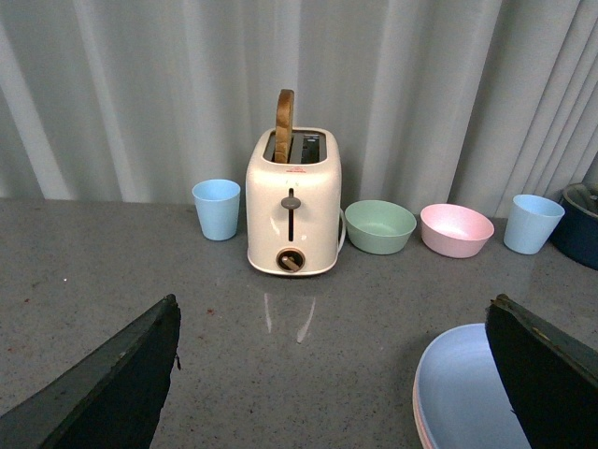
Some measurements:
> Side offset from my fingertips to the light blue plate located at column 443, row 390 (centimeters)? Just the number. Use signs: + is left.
-14.3
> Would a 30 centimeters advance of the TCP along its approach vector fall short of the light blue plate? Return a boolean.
False
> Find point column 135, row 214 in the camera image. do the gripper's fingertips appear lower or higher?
Lower
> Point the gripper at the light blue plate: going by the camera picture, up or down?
down
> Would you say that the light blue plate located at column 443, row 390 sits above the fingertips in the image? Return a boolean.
False
